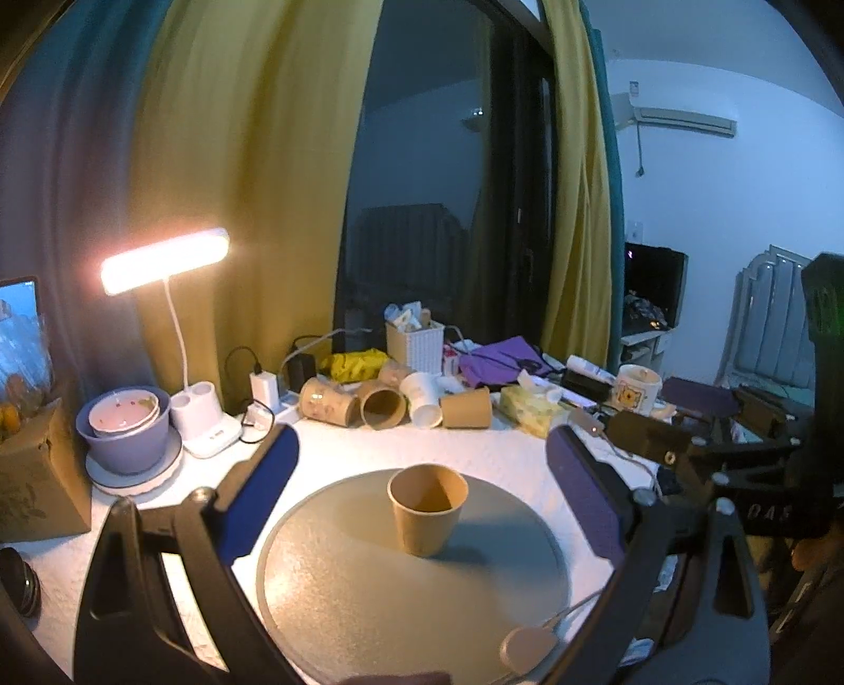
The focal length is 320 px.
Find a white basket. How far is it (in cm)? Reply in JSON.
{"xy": [420, 348], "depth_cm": 66.3}
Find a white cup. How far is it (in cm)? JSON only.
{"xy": [420, 389], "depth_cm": 52.9}
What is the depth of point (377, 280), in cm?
89.5
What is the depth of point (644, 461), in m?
0.401
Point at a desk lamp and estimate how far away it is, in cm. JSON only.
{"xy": [206, 431], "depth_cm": 41.4}
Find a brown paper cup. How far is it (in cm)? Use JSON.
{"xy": [429, 496], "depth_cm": 31.0}
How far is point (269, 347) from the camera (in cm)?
52.3
